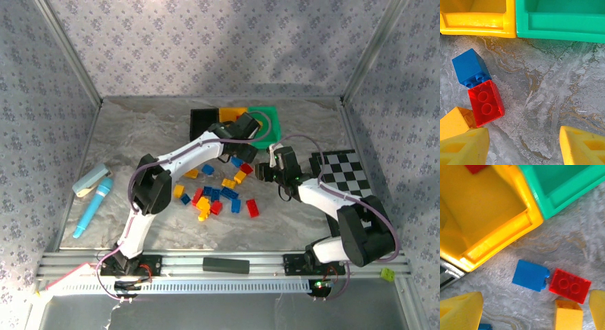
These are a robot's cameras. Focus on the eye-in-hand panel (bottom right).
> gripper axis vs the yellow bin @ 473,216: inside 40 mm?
No.
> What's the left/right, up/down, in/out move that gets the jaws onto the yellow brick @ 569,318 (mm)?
Right: 42 mm, down: 77 mm and forward: 42 mm.
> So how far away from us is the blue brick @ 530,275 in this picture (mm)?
170 mm.
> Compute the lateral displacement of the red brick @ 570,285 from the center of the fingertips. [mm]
Right: 46 mm.
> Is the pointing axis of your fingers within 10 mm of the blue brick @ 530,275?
No.
